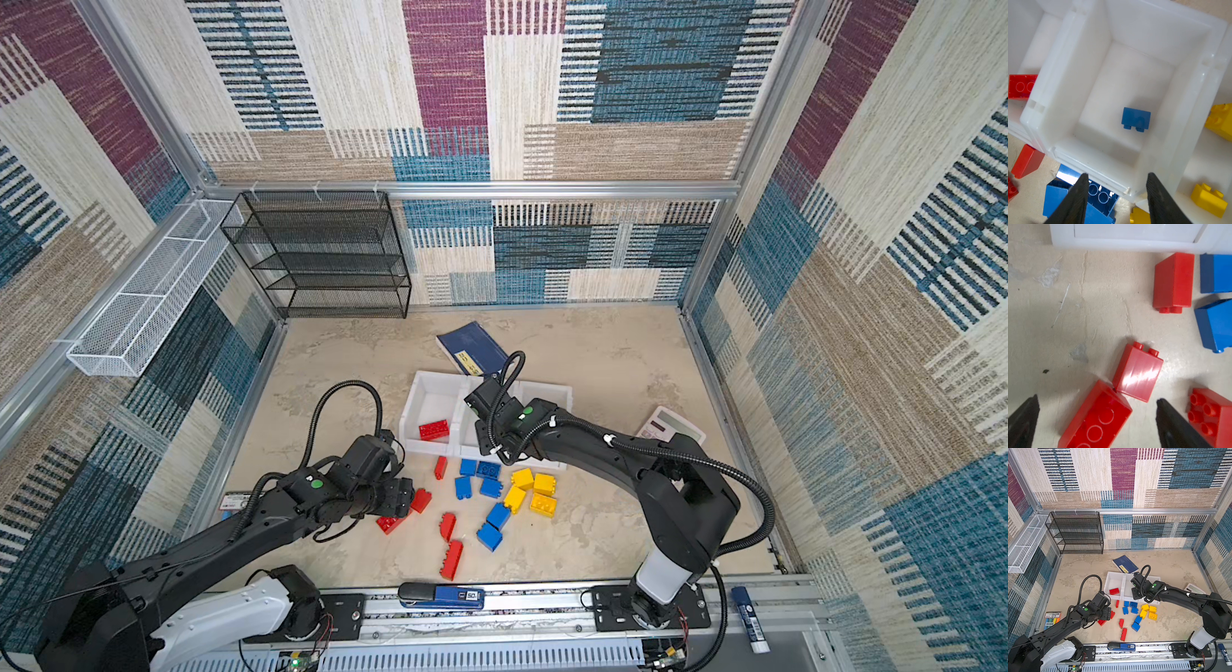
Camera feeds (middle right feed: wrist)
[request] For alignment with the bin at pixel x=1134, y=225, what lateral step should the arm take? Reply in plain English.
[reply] That's 1.0 inches right.
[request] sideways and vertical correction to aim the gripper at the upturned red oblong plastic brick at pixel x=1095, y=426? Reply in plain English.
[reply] Correction is 0.1 inches left and 1.5 inches down.
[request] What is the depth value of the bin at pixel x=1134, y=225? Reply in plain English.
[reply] Depth: 4.0 inches.
